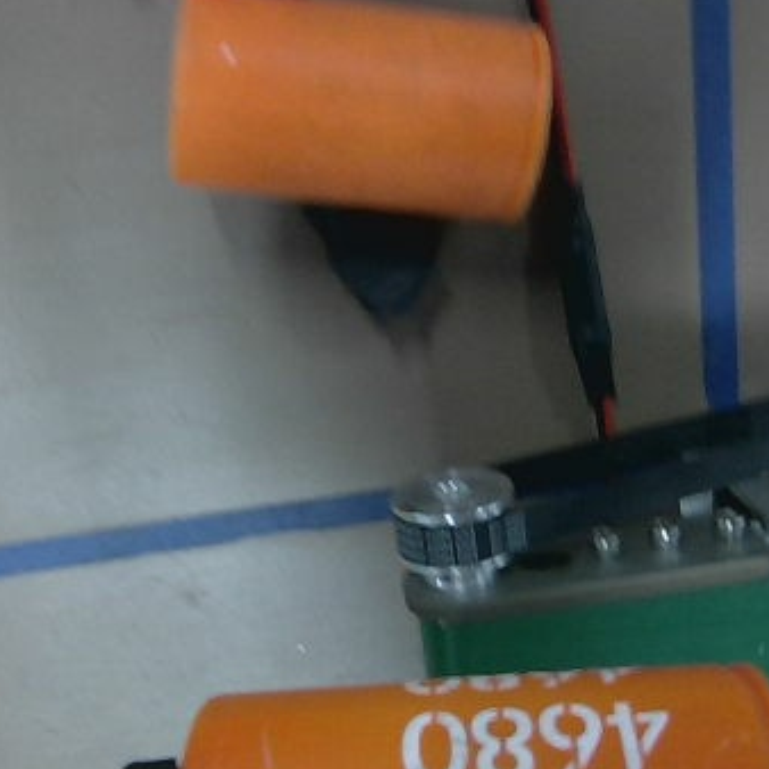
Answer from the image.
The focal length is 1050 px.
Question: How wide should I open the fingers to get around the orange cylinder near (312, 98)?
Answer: About 4.4cm.

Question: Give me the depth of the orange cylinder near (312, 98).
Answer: Around 22.4cm.

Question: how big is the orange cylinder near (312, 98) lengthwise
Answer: 8.0cm end to end.

